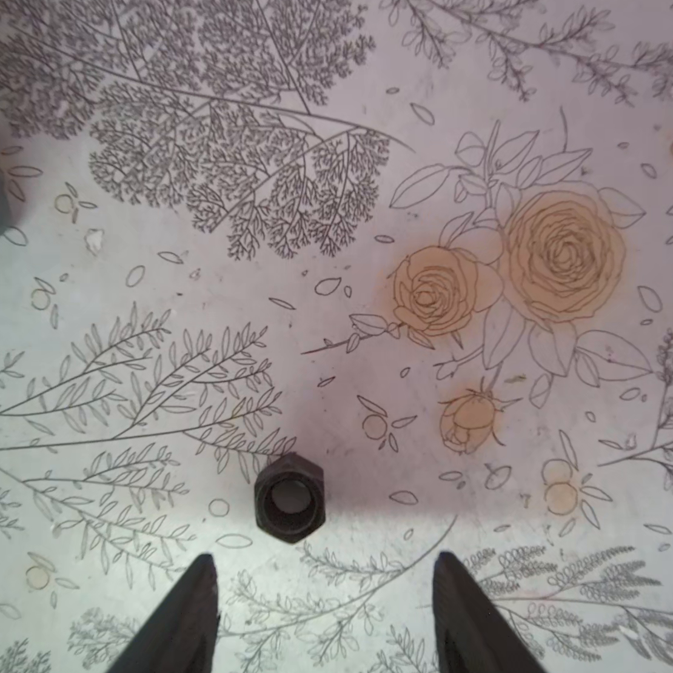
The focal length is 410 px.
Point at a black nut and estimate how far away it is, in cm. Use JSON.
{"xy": [290, 483], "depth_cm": 12.4}
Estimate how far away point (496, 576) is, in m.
0.134
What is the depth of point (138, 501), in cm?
13.2
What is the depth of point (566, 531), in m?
0.133
